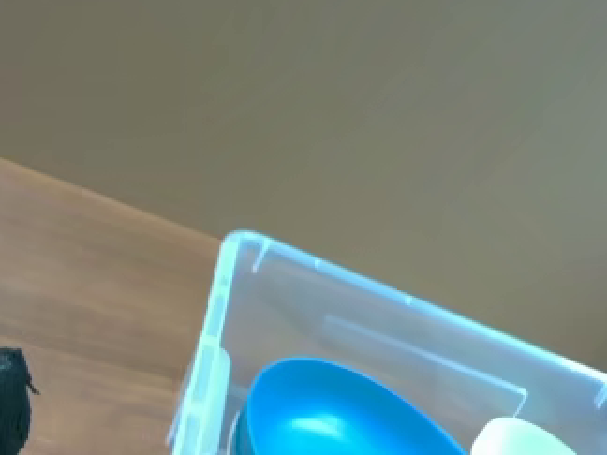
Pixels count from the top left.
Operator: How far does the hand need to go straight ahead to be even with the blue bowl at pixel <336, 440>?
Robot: roughly 24.3 centimeters
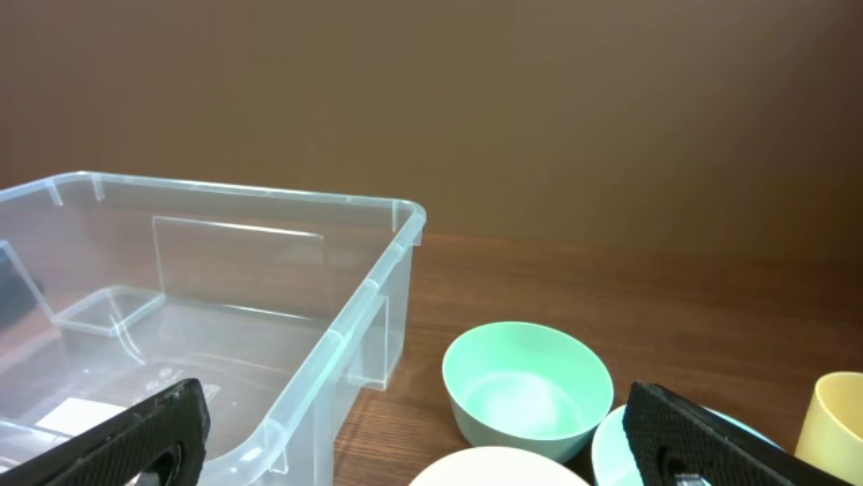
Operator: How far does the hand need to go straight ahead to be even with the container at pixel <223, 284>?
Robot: roughly 31.8 centimeters
